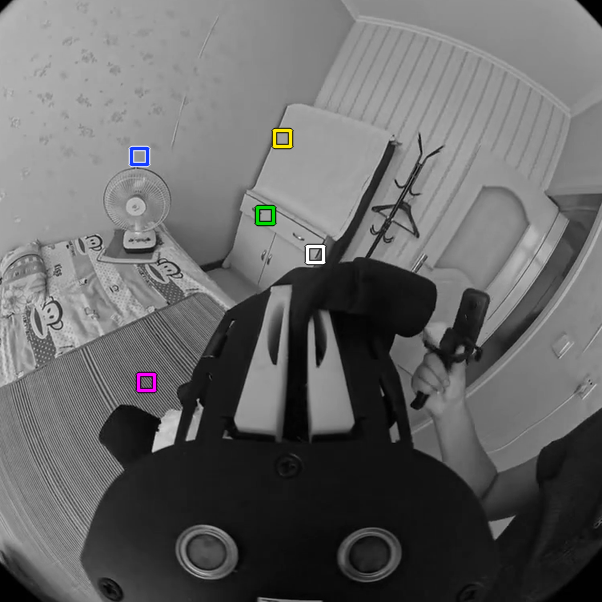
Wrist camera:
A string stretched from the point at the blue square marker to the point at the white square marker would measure 5.0 ft.
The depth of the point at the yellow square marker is 5.8 ft.
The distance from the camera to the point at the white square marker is 6.2 ft.
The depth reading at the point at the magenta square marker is 2.1 ft.
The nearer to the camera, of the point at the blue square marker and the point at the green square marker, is the point at the blue square marker.
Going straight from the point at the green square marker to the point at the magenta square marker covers 5.7 ft.
